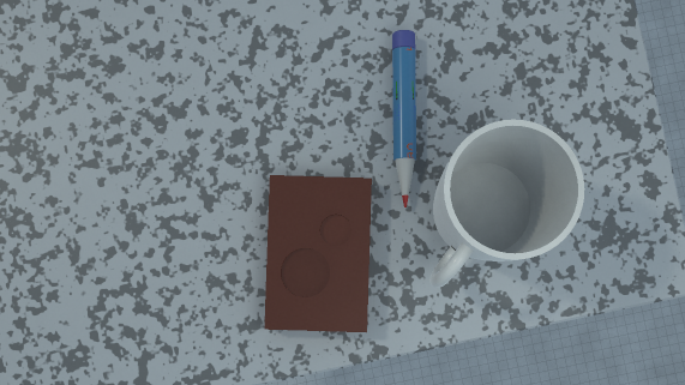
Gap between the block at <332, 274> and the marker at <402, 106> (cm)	2.1 centimeters
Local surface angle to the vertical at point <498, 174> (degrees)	89°
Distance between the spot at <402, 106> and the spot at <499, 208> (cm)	11.2 centimeters
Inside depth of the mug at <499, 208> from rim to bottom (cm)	11.5 centimeters
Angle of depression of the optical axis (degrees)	82°
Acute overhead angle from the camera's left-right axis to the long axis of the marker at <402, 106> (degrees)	90°
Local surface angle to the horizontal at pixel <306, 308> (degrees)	0°
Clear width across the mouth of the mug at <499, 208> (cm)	8.3 centimeters
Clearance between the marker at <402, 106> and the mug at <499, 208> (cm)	2.0 centimeters
